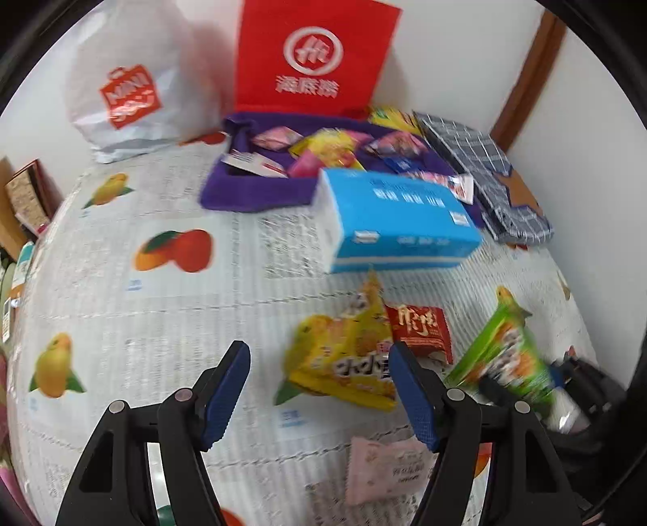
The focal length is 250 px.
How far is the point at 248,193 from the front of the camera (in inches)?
8.90

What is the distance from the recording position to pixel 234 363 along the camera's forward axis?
95 millimetres

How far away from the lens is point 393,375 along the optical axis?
0.105 m

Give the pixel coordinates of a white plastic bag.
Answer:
[133, 93]

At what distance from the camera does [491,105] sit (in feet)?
1.401

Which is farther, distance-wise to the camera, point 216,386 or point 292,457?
point 292,457

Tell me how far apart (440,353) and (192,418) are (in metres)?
0.180

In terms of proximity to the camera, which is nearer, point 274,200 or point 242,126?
point 274,200

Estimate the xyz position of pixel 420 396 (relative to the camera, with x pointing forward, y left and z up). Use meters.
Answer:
(0.075, -0.036, -0.040)

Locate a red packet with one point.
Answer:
(420, 332)

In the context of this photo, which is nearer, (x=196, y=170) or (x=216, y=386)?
(x=216, y=386)

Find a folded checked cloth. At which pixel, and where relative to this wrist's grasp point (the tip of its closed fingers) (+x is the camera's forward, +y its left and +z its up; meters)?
(486, 162), offset (0.287, -0.376, 0.302)

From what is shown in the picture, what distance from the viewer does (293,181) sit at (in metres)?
0.232

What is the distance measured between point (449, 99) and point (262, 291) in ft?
2.058

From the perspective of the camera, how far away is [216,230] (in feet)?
0.737

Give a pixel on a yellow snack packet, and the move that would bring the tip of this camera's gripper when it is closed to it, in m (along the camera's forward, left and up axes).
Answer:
(343, 351), offset (0.019, -0.016, -0.009)

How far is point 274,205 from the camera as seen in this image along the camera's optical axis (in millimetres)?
246

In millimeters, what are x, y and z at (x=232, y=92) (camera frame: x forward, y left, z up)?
(327, 154, 337)

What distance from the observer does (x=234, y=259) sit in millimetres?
211

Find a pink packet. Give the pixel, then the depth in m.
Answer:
(387,469), 0.124 m

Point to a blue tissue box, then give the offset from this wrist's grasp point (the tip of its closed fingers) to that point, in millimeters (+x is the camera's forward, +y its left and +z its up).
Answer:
[396,219], offset (59, -62, 85)

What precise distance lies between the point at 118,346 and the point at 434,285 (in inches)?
11.69

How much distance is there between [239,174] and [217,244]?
74 millimetres
